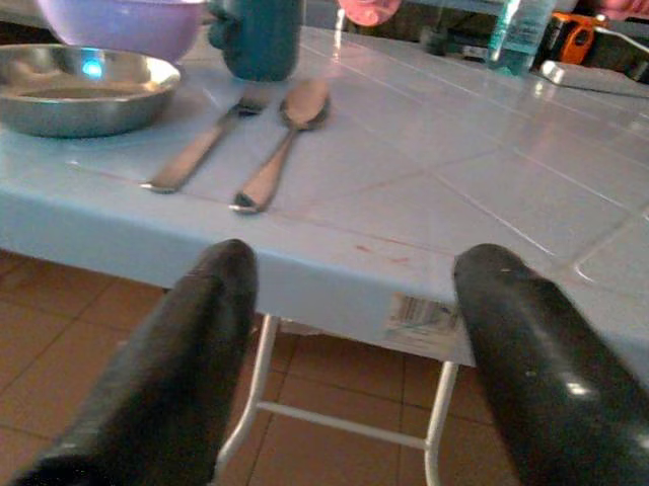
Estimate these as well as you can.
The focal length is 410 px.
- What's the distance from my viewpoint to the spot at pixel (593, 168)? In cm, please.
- 30.7 centimeters.
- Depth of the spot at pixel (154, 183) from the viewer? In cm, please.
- 20.6 centimeters.
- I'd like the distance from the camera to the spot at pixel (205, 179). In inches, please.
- 8.6 inches.
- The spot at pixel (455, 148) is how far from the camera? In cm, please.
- 30.6 centimeters.
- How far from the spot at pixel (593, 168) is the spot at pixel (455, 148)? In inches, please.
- 4.1 inches.
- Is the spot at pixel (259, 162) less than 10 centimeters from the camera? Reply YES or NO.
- NO.
